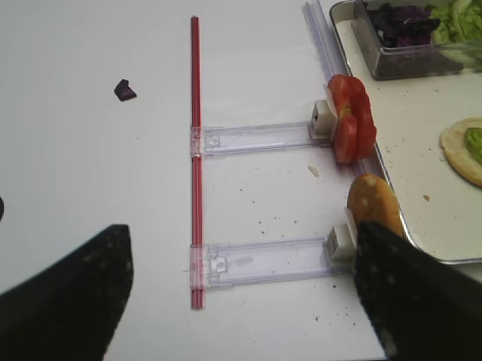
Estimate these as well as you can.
The purple scrap seen at (126, 90) has a depth from the camera of 458 millimeters.
In the photo, the purple scrap seen at (126, 90) is found to the left of the gripper.
